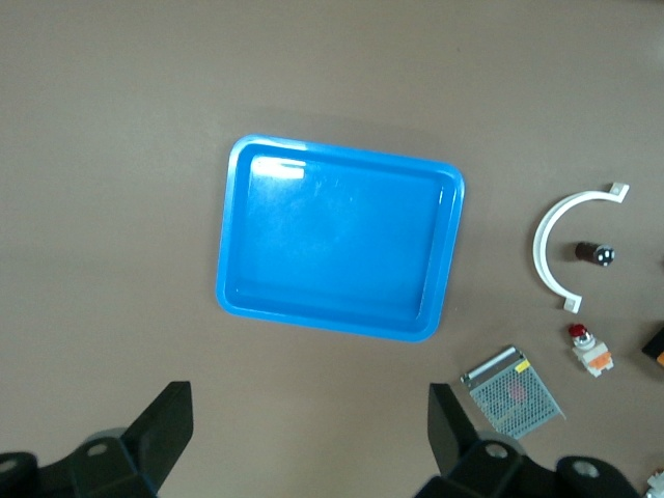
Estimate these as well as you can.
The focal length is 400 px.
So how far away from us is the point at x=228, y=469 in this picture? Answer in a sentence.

The point at x=228, y=469 sits 67.1 centimeters from the camera.

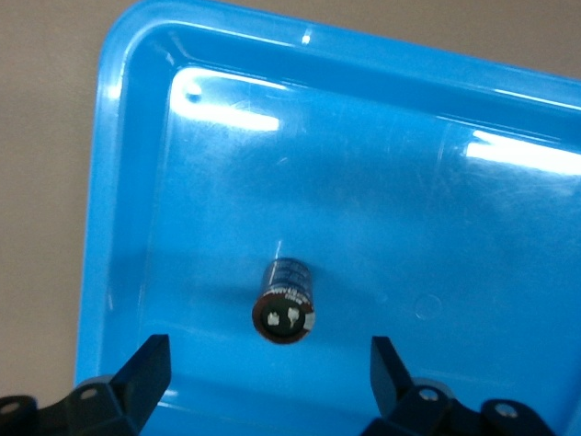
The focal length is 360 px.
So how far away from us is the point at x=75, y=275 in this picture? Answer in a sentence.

The point at x=75, y=275 sits 21.9 centimeters from the camera.

